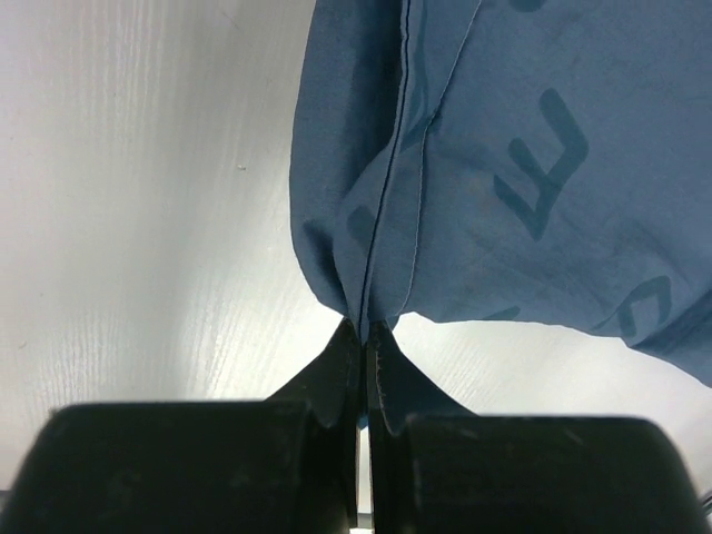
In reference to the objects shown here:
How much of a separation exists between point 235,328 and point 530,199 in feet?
0.573

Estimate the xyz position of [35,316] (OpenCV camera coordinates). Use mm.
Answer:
(-176, 26, 231)

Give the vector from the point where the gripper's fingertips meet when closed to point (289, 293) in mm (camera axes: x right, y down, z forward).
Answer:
(-40, -5, 89)

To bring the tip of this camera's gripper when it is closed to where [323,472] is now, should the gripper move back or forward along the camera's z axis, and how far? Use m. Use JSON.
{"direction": "back", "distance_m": 0.095}

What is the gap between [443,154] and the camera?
0.198 m

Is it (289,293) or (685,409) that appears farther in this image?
(685,409)

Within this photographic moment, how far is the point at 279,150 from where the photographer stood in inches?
7.53

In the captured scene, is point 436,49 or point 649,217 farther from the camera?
point 649,217

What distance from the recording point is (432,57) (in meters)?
0.171

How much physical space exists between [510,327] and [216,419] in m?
0.261

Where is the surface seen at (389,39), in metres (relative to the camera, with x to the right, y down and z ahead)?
(0.011, -0.086, 0.163)

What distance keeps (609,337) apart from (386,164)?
193 millimetres

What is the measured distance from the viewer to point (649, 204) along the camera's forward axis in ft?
0.728

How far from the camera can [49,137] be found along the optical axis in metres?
0.179

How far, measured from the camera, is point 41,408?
0.275m

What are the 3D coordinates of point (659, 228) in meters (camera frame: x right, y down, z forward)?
(0.159, -0.021, 0.230)

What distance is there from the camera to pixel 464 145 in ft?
0.649

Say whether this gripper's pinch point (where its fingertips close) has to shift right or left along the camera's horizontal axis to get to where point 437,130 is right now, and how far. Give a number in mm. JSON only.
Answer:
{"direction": "right", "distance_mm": 33}

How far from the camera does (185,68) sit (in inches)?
6.63

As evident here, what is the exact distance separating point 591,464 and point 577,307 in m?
0.245

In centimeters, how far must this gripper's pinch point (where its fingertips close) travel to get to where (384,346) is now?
4.0

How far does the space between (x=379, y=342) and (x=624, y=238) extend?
183 mm

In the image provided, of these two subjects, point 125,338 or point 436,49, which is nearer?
point 436,49

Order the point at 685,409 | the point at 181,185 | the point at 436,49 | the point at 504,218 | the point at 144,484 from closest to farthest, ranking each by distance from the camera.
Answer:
the point at 144,484, the point at 436,49, the point at 181,185, the point at 504,218, the point at 685,409

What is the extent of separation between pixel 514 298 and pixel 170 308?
19.0 centimetres

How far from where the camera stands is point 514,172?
8.18 inches

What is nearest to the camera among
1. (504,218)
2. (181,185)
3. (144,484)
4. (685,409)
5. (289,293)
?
(144,484)
